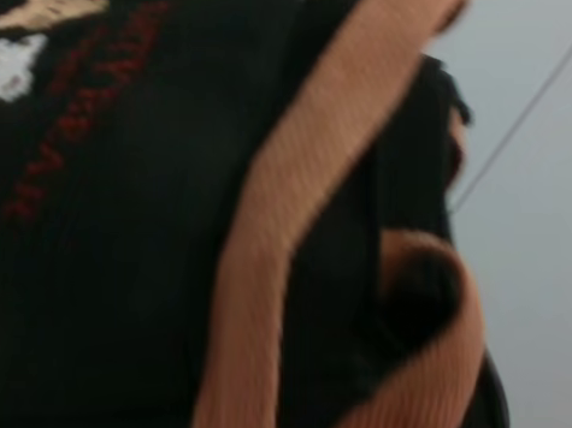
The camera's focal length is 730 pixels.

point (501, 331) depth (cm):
59.0
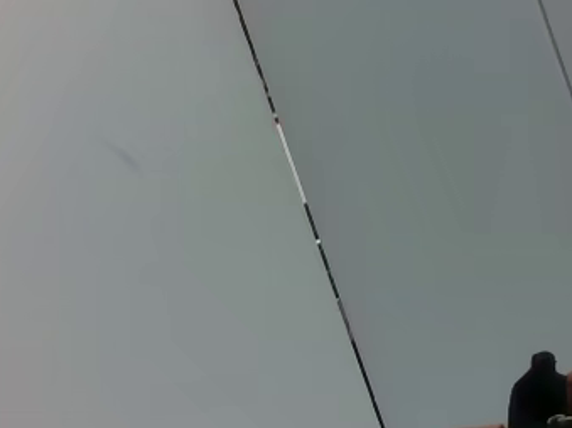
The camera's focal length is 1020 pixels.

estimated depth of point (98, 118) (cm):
100.3
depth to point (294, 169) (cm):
107.8
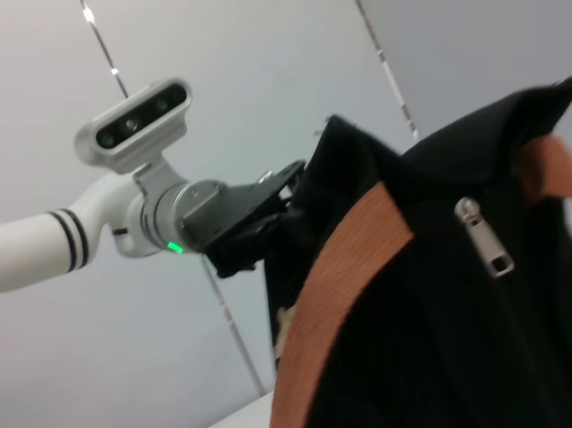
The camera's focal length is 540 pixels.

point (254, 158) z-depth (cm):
86.4
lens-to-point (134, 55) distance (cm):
82.2
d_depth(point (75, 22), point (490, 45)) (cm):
11.5
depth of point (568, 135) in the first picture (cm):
63.4
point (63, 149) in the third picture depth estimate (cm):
78.7
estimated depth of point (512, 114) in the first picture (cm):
66.9
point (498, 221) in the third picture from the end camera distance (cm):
63.2
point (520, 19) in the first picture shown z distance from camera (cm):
70.7
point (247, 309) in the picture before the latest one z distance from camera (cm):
103.3
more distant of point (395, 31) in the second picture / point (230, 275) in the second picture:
point (230, 275) in the second picture
